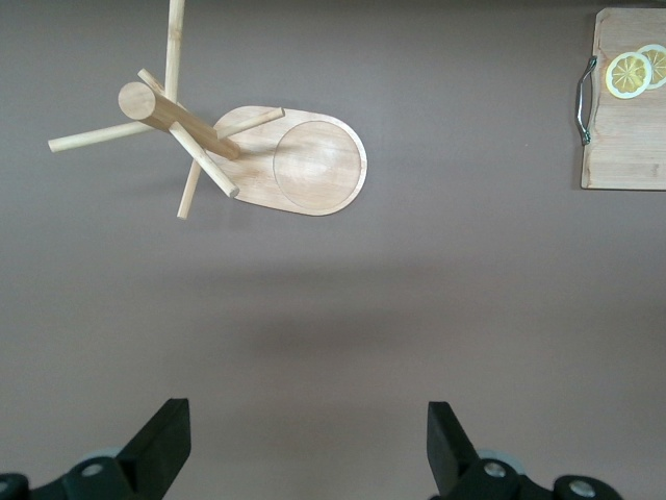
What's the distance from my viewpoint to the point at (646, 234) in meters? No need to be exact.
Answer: 0.59
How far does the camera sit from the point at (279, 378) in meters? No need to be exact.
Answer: 0.60
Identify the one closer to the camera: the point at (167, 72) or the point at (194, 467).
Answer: point at (167, 72)
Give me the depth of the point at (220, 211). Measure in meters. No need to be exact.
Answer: 0.56
